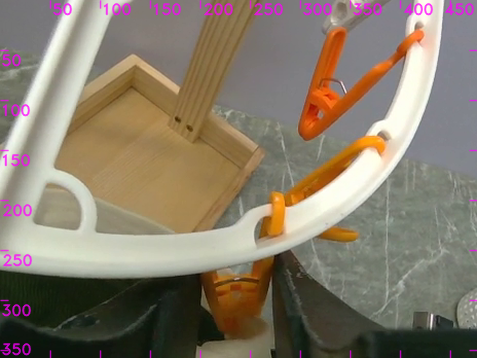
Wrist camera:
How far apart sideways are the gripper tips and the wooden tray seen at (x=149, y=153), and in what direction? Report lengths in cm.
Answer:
left by 14.4 centimeters
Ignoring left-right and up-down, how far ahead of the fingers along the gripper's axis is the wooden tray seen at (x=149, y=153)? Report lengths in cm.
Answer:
32.1 centimeters
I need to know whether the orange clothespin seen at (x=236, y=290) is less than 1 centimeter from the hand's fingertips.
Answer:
no
